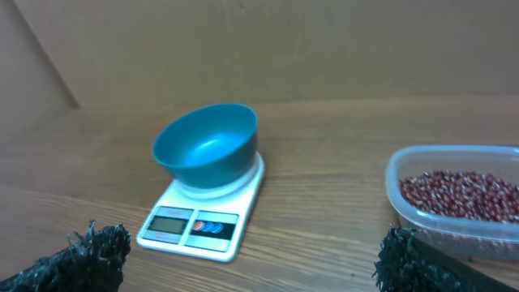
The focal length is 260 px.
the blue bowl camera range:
48.1 cm
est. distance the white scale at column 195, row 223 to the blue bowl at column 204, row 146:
15.3 cm
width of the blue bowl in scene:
16.1 cm
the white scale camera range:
37.3 cm
